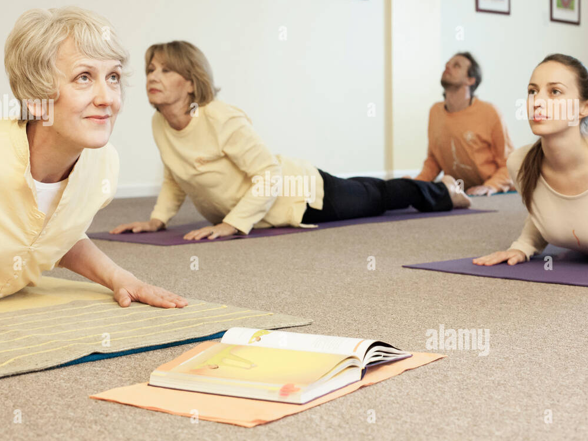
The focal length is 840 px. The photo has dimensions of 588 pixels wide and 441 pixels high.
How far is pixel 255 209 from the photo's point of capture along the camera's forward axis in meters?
3.30

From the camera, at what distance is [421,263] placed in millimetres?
2582

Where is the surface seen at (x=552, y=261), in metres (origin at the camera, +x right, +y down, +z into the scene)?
(0.78, 0.12, 2.52)

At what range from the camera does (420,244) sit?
10.0ft

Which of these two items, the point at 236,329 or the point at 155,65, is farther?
the point at 155,65

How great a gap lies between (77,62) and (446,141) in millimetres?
3789

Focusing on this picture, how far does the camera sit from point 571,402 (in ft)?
3.96

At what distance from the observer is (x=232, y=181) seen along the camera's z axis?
10.9 ft

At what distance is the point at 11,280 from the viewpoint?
182 centimetres

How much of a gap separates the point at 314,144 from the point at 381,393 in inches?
196

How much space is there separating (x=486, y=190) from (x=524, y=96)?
9.73 feet

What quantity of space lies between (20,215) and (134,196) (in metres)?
3.67

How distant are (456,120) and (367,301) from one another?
326 cm

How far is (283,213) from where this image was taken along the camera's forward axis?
356 cm

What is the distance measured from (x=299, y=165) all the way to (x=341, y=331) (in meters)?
1.93

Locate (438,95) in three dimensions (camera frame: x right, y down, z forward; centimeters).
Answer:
(117, -102, 679)

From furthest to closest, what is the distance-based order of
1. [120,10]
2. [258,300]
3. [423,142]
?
1. [423,142]
2. [120,10]
3. [258,300]

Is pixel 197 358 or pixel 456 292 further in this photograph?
pixel 456 292

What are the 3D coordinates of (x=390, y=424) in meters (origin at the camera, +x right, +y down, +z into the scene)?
(0.13, 0.27, 1.13)

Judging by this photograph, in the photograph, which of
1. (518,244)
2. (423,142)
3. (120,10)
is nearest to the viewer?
(518,244)

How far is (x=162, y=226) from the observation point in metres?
3.56

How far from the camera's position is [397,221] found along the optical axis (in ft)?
12.4

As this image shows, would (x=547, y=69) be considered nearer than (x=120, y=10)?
Yes
